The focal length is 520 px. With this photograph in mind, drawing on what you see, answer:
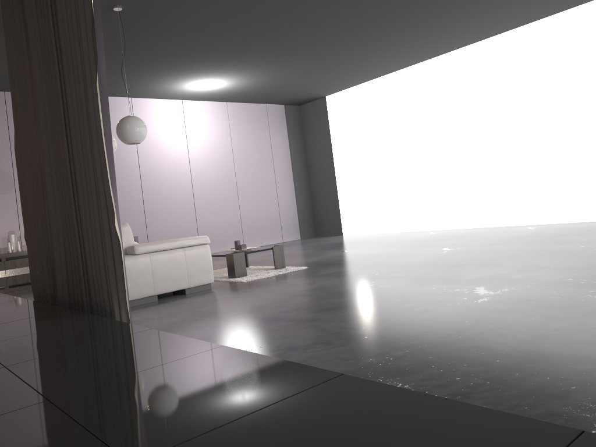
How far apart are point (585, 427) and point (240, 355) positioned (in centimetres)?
96

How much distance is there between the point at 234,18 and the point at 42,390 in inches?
213

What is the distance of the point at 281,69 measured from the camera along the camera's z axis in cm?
853

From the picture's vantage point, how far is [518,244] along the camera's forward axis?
5.64 metres

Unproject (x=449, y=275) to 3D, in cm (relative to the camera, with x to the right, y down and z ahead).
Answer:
(122, 63, 417)

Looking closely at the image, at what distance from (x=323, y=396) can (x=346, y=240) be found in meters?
8.51

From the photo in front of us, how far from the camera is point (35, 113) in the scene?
3.55 metres

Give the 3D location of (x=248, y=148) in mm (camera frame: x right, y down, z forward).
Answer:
(-1030, -1021, 10675)

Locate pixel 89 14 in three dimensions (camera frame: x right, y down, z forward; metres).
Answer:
(-1.05, -0.93, 2.60)

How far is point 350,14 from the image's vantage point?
6419mm

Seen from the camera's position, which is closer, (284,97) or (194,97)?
(194,97)

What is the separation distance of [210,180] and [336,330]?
7.54 metres

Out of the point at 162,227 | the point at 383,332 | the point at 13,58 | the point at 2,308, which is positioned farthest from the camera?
the point at 162,227

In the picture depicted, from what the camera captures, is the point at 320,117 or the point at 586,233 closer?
the point at 586,233

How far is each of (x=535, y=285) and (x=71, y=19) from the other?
3237mm

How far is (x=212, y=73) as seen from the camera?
8.27 metres

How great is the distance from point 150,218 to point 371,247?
13.4 feet

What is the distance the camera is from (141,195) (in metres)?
9.11

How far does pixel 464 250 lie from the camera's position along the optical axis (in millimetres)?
5710

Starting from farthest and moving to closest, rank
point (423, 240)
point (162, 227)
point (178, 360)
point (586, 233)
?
point (162, 227), point (423, 240), point (586, 233), point (178, 360)

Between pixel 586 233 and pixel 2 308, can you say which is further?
pixel 586 233

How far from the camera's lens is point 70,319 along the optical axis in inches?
94.9

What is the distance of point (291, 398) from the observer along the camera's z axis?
106cm
